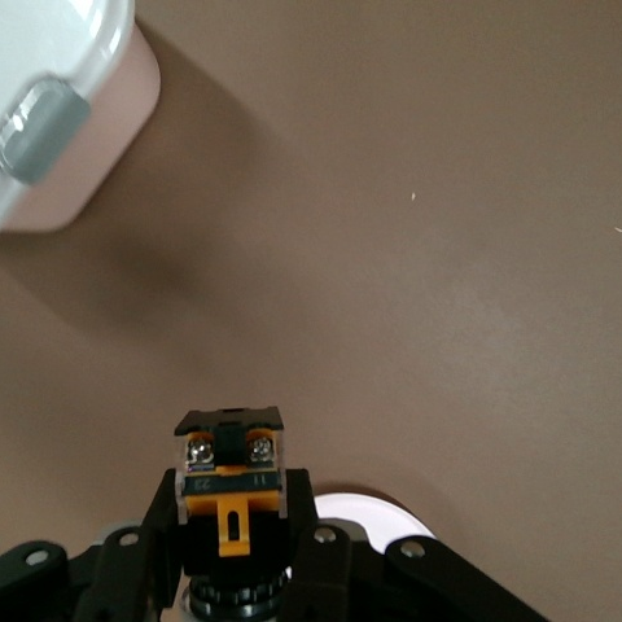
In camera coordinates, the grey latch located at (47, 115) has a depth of 29.8 centimetres.
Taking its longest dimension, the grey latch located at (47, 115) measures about 6.6 centimetres.
